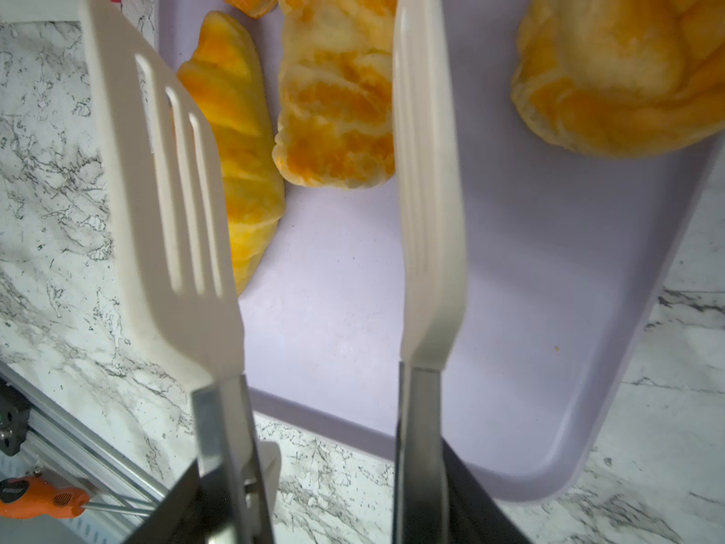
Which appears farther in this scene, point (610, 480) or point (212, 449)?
point (610, 480)

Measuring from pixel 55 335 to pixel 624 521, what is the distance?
42.9 cm

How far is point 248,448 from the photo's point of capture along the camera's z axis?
68 mm

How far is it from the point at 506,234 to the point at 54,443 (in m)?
0.437

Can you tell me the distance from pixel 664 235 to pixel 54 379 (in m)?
0.448

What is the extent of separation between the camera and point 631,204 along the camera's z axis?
15.2cm

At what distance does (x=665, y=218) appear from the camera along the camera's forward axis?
0.150 meters

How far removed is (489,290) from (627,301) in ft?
0.196

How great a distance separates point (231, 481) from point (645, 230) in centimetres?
19.0

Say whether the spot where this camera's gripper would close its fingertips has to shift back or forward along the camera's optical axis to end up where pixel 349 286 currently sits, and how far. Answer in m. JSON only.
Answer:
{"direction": "forward", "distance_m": 0.089}

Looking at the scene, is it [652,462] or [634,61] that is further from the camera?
[652,462]

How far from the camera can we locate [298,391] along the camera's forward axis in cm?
20.8

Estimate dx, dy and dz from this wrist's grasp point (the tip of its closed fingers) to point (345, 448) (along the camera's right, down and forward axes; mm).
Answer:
(-1, 67, 121)

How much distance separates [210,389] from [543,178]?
6.45 inches

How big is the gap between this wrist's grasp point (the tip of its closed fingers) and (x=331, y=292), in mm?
99

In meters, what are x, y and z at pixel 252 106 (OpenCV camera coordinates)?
(-0.057, -0.079, 0.148)

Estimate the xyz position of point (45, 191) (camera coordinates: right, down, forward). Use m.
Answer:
(-0.249, -0.059, 0.210)

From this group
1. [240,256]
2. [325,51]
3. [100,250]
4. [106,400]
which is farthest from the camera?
[106,400]

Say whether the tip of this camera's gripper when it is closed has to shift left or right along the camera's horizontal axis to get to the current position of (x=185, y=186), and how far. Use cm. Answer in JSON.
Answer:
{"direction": "left", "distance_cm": 3.6}

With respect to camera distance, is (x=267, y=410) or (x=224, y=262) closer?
(x=224, y=262)

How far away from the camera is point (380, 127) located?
127mm

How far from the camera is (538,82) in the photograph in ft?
0.397

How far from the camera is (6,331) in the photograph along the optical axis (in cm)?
25.4

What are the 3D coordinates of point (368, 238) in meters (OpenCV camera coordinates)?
(0.002, -0.019, 0.175)

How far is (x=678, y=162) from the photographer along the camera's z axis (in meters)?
0.146

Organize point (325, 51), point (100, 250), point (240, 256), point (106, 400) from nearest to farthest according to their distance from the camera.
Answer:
point (325, 51) < point (240, 256) < point (100, 250) < point (106, 400)

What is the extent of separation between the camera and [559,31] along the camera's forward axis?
108 mm
